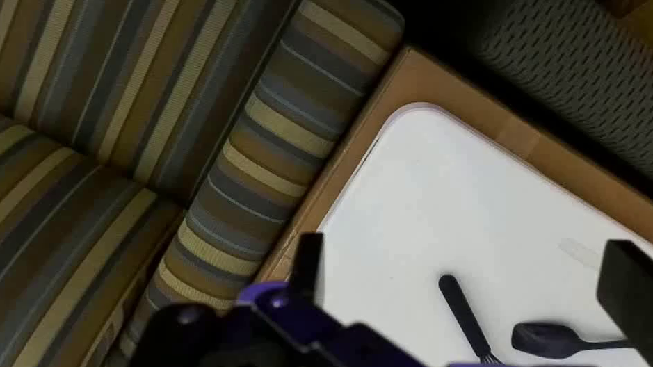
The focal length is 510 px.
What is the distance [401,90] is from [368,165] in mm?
98

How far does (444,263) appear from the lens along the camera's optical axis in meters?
0.64

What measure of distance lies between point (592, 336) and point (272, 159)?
1.580ft

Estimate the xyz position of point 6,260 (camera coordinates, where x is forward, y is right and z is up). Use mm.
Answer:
(715, -421, -103)

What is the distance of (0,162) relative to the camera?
779mm

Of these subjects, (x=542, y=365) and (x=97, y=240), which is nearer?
(x=542, y=365)

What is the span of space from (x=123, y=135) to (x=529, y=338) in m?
0.70

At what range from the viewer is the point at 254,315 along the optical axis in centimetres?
11.1

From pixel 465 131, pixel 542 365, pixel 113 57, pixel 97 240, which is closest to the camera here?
pixel 465 131

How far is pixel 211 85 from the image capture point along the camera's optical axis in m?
0.84

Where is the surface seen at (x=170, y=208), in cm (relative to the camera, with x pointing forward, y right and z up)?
(87.6, -25.7, -4.3)

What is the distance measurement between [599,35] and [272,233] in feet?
1.57

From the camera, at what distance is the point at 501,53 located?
595mm

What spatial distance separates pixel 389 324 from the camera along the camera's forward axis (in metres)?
0.67

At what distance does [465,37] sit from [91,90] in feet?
1.96

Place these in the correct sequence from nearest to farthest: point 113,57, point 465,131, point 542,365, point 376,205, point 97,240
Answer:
1. point 465,131
2. point 376,205
3. point 542,365
4. point 97,240
5. point 113,57

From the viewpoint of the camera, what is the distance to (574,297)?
630 millimetres

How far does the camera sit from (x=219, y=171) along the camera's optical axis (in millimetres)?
694

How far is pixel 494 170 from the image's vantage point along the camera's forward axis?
0.59m

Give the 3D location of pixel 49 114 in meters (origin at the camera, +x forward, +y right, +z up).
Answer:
(0.878, -0.447, 0.112)

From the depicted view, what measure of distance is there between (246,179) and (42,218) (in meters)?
0.31

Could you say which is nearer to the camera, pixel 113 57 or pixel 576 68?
pixel 576 68
